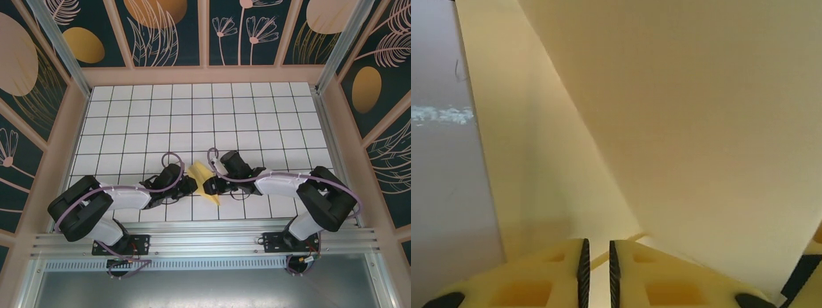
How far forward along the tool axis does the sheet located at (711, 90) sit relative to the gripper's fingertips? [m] 0.009 metres
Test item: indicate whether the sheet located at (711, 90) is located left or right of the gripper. Right
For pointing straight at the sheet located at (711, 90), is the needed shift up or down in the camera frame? Up
